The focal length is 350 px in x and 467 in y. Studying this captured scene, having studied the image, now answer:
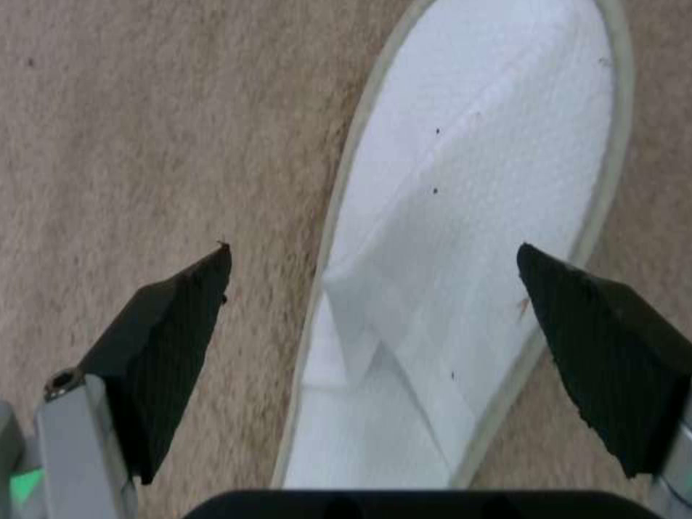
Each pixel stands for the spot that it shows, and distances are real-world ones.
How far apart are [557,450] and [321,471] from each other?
0.095m

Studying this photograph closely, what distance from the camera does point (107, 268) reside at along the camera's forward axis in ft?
0.757

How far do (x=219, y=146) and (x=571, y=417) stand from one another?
18.9 centimetres

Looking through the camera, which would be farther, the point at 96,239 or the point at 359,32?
the point at 96,239

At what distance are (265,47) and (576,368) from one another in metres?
0.173

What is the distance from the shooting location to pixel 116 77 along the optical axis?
0.231 m

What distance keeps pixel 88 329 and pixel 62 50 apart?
0.153 m

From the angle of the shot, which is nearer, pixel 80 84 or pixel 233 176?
pixel 233 176

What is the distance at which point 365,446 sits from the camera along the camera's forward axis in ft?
0.504

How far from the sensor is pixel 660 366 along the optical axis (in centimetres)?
7.1

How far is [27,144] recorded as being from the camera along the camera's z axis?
27.1 centimetres

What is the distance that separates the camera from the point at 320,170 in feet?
0.554

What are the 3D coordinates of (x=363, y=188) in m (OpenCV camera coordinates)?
(0.008, -0.024, 0.158)

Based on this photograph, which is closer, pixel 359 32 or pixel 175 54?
pixel 359 32

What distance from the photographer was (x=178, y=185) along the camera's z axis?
0.677 ft

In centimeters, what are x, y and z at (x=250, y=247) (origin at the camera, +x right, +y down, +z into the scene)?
(-5.0, -0.5, 18.5)

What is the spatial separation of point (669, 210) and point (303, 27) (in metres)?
0.159

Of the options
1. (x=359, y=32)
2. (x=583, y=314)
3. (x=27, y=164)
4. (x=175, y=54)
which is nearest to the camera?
(x=583, y=314)

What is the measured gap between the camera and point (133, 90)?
0.224 meters

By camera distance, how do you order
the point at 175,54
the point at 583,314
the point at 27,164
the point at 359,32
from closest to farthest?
the point at 583,314, the point at 359,32, the point at 175,54, the point at 27,164

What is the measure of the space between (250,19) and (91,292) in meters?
0.172

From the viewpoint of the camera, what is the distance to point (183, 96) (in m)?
0.206

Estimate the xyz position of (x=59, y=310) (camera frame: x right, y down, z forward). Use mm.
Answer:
(-205, 27, 252)
